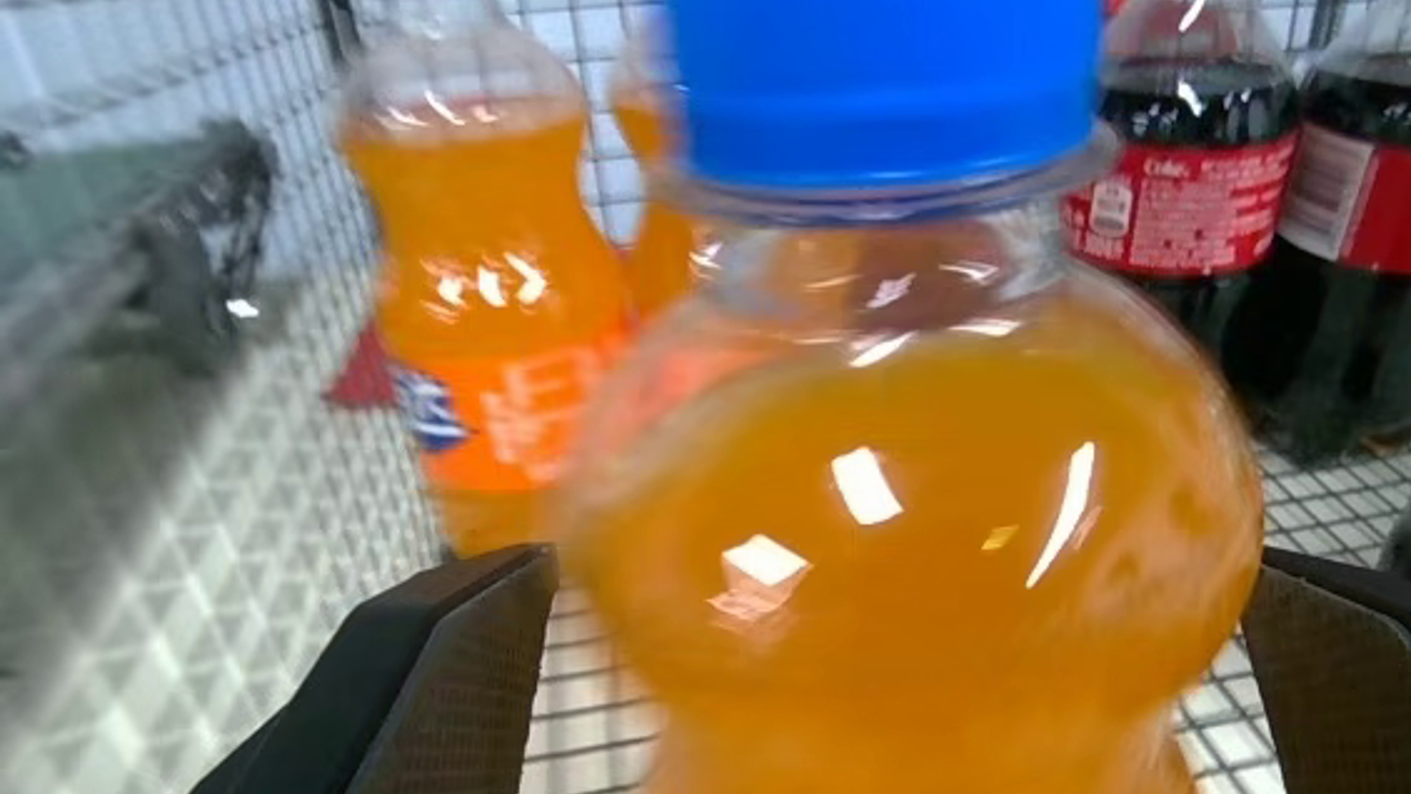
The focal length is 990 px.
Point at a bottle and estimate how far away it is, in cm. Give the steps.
Pixel: (503, 295)
Endpoints: (383, 238), (578, 194)
Size in the image = √((578 - 383)² + (238 - 194)²) = 200 px
True size ≈ 4.7 cm
Distance = focal length · true size / size in the image = 990 · 4.7 / 200 = 23.3 cm
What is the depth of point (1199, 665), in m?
0.078
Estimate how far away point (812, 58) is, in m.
0.060
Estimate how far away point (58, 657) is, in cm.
25.4
